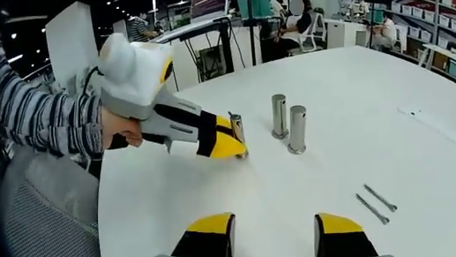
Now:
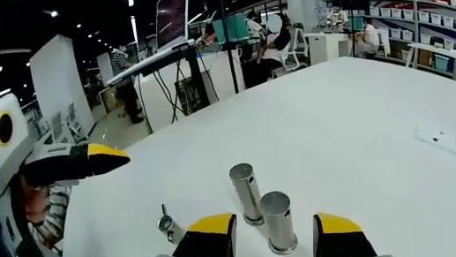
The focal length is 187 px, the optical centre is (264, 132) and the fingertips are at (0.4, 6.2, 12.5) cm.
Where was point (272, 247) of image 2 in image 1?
[290, 150]
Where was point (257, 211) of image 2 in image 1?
[282, 129]
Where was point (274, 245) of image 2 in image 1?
[292, 147]
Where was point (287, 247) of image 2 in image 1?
[300, 148]
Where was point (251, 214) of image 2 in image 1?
[278, 130]
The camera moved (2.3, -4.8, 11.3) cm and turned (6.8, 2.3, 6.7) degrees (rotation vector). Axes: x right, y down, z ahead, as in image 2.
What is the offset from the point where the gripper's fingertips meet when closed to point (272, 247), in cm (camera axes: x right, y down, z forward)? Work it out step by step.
In image 1: (290, 150)
Lens distortion: too large to triangulate
Estimated depth ≈ 13.9 cm
Right of the camera ≈ 0.7 cm
Down from the camera ≈ 9.9 cm
Offset = (right, down, depth) − fingertips = (0.7, 9.9, 13.9) − (0.4, 6.2, 12.5) = (0.3, 3.7, 1.4) cm
Would closing now pinch that exact spot? no
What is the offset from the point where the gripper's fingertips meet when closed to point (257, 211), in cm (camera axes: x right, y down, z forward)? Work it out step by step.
In image 1: (282, 129)
Lens distortion: too large to triangulate
Estimated depth ≈ 16.1 cm
Right of the camera ≈ -0.7 cm
Down from the camera ≈ 7.2 cm
Offset = (right, down, depth) − fingertips = (-0.7, 7.2, 16.1) − (0.4, 6.2, 12.5) = (-1.1, 1.0, 3.6) cm
Would closing now pinch that exact spot? no
